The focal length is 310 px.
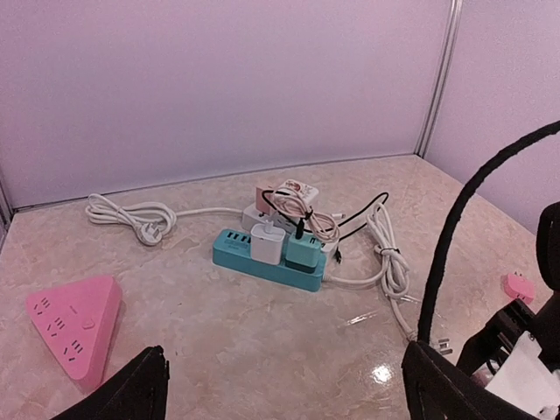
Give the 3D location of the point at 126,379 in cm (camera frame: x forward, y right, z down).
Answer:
(6.9, -4.3, 4.7)

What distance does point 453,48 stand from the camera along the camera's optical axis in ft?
2.586

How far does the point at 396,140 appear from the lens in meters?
0.923

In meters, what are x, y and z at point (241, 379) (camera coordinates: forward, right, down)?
(0.294, -0.042, 0.179)

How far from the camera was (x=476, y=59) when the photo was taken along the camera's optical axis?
2.393 ft

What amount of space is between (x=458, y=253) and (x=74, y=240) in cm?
68.4

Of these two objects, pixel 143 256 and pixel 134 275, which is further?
pixel 143 256

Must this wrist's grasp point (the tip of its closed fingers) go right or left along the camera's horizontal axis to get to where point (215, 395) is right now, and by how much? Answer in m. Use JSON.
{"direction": "left", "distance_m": 0.068}

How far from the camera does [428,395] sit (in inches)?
2.95

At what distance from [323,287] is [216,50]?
467mm

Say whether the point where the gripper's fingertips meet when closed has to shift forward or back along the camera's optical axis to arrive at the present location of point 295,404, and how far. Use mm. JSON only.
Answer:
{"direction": "forward", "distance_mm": 181}

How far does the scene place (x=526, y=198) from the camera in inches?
26.73

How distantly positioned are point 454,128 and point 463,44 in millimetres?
280

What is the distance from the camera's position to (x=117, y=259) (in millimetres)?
413

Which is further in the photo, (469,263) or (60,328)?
(469,263)

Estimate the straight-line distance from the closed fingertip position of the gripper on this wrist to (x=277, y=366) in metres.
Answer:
0.250

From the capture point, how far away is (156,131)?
56.5 cm

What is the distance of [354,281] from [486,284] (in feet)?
0.846

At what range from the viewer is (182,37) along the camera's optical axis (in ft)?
1.593

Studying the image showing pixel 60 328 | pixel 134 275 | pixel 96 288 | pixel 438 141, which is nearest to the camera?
pixel 60 328

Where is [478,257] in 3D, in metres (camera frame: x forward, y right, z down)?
(0.512, 0.383, 0.092)

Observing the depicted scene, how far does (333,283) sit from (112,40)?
0.545 meters

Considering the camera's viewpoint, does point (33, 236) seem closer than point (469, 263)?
Yes

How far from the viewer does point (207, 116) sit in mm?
602

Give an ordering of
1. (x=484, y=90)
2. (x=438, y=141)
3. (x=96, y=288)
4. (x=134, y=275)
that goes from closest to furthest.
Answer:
(x=96, y=288) → (x=134, y=275) → (x=484, y=90) → (x=438, y=141)

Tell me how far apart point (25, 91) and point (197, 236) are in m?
0.417

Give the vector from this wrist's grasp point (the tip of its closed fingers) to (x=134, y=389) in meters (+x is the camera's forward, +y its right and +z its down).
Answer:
(-0.024, -0.042, 0.000)
